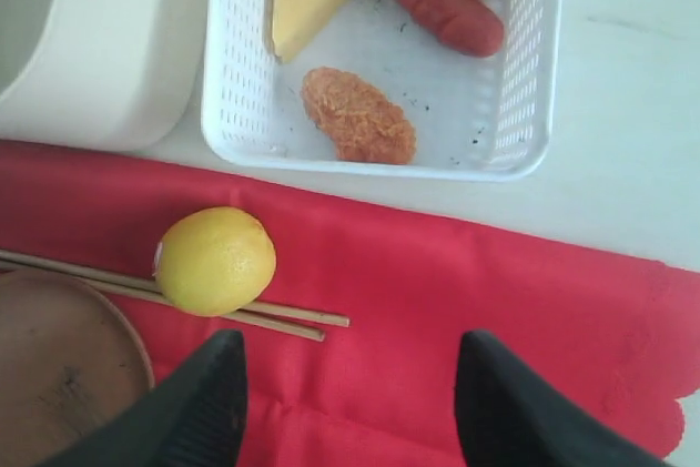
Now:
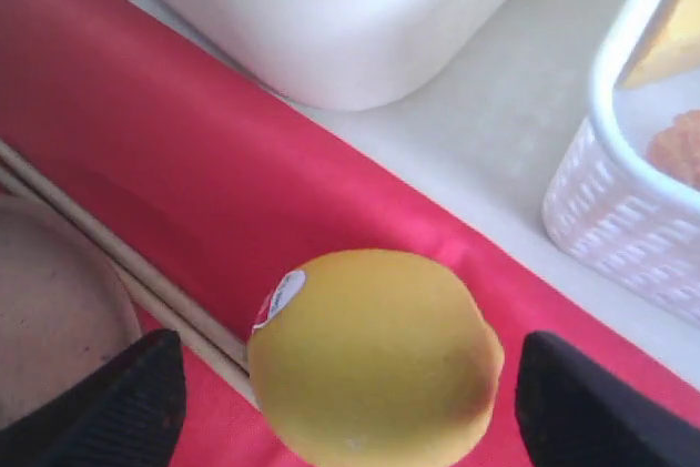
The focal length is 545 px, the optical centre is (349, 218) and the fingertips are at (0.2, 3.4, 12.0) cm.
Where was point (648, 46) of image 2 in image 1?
[272, 43]
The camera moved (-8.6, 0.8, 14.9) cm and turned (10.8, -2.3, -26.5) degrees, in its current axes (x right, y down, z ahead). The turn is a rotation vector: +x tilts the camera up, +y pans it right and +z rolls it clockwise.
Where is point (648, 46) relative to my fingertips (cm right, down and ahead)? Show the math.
In image 1: (272, 43)
Lens distortion: small
Corrected for the turn = (272, 43) rotated by (-10.8, 2.3, 26.5) degrees = (356, 138)
Shift in x = 356 − 648 = -292 px
Pixels from centre = 356 − 349 = 7 px
Depth = (focal length × move right − pixels from centre × move ahead) / shift = (545 × (-8.6) − 7 × 14.9) / (-292) = (-4687 − 104.3) / (-292) = -4791.3 / (-292) = 16.4 cm
Right of the camera = (x − centre x) × depth / focal length = (648 − 349) × 16.4 / 545 = 9.0 cm
Down from the camera = (y − centre y) × depth / focal length = (46 − 218) × 16.4 / 545 = -5.2 cm
From the fingertips = (right, down, depth) − fingertips = (9.0, -5.2, 16.4) − (0.2, 3.4, 12.0) = (8.8, -8.6, 4.4) cm
Between the fingers? no
